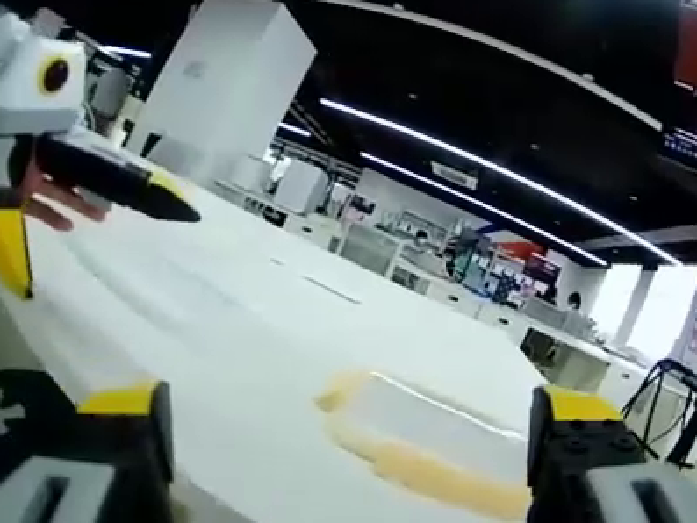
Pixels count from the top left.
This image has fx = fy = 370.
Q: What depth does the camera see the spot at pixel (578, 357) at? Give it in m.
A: 2.68
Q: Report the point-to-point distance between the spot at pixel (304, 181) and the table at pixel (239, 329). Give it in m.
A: 2.66
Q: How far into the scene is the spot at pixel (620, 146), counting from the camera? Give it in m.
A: 2.90
